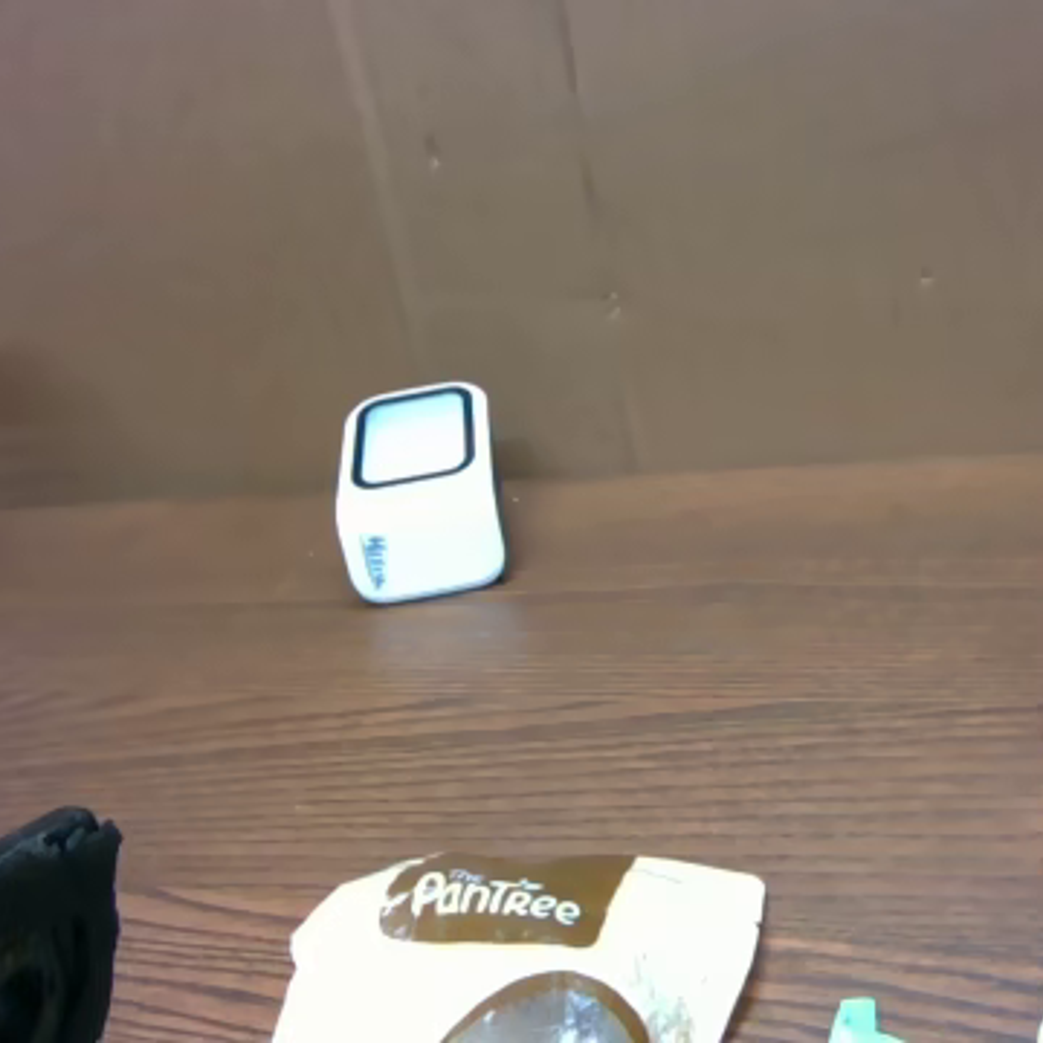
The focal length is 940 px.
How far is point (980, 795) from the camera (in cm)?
34.0
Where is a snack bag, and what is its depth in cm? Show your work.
Location: (462, 951)
Opposite edges: (294, 948), (754, 948)
Size in the image = 754 - 294 = 460 px
True size ≈ 14.4 cm
Depth = focal length * true size / size in the image = 940 * 14.4 / 460 = 29.4 cm
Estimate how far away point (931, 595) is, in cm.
46.2
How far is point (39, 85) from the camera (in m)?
0.635
